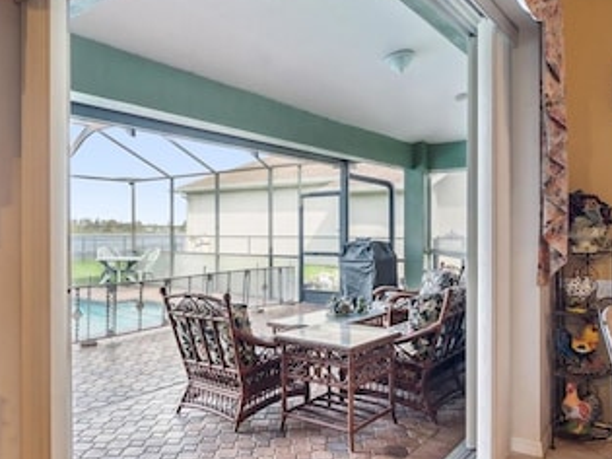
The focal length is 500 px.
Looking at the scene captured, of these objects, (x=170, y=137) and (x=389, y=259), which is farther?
(x=389, y=259)

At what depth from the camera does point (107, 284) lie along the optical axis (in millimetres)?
5610

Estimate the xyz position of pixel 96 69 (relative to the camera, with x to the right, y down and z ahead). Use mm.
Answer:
(-1519, -1155, 3560)

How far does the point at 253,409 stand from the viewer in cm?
321

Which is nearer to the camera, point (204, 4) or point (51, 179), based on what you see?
point (51, 179)

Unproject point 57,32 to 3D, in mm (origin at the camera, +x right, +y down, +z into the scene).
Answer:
(-1061, -838, 2096)

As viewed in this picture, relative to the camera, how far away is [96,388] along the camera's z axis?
3.98 m

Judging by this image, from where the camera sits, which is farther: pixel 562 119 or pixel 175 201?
pixel 175 201

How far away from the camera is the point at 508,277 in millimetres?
2771

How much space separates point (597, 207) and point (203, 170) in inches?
220

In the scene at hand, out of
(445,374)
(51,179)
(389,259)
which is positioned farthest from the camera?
(389,259)

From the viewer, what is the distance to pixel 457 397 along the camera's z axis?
12.5 feet

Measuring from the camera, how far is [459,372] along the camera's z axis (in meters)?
3.89

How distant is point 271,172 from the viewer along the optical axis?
26.5 feet

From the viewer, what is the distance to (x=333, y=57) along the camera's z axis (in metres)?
4.12

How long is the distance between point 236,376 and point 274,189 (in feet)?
17.4

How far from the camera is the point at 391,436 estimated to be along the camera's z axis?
10.2ft

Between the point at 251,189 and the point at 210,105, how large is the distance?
378 cm

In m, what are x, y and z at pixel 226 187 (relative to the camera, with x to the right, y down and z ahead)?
(-1.35, -0.70, 8.31)

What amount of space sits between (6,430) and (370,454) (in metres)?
1.86

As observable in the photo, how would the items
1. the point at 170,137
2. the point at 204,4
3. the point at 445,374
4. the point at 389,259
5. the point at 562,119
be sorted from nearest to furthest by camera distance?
the point at 562,119 → the point at 204,4 → the point at 445,374 → the point at 170,137 → the point at 389,259

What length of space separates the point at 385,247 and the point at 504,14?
178 inches

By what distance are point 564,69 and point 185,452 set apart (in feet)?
10.1
